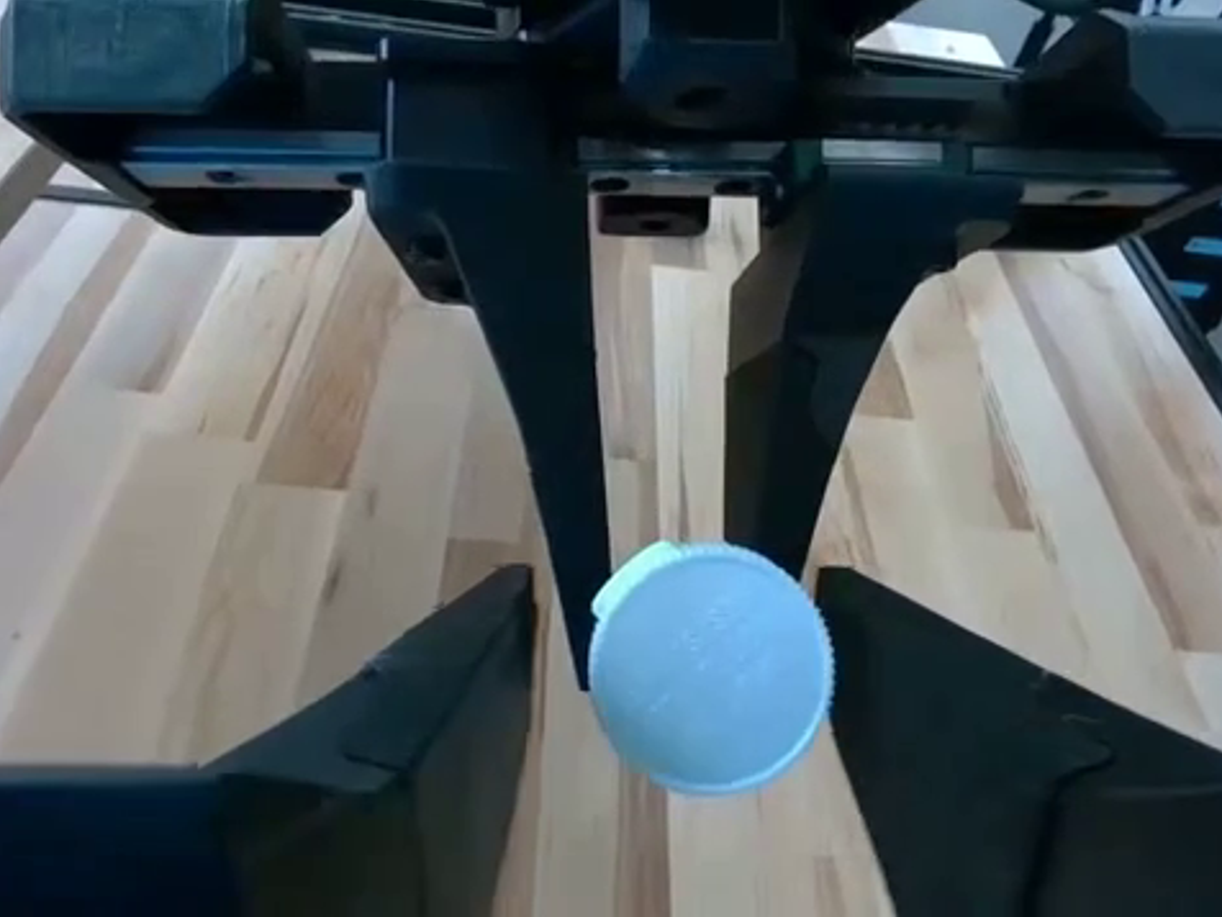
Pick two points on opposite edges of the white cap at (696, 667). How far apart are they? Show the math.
Actual size ~ 2.6 cm
Edges: (589, 667), (833, 667)
Apparent size = 833 - 589 = 244 px
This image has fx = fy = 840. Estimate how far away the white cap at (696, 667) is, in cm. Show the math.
Distance = focal length * actual size / apparent size = 840 * 2.6 / 244 = 9.0 cm
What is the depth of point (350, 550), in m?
0.330
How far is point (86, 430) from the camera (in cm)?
34.9
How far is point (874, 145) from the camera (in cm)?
12.8
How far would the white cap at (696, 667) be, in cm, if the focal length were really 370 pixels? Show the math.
Distance = focal length * actual size / apparent size = 370 * 2.6 / 244 = 3.9 cm
